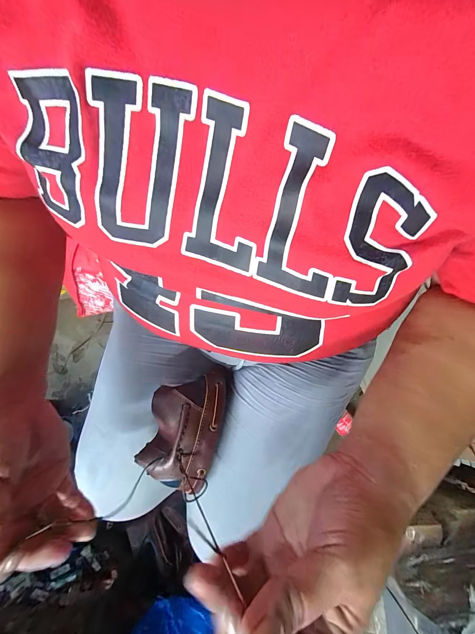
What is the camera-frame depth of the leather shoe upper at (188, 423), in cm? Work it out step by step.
Edges: (223, 367), (184, 493)
Actual span across the line of sight ≈ 14.6 cm
Span in the image = √((223 - 184)² + (493 - 367)²) = 132 px
Focal length ≈ 280 px
Distance from the camera = focal length × actual span / span in the image = 280 × 14.6 / 132 = 31.0 cm
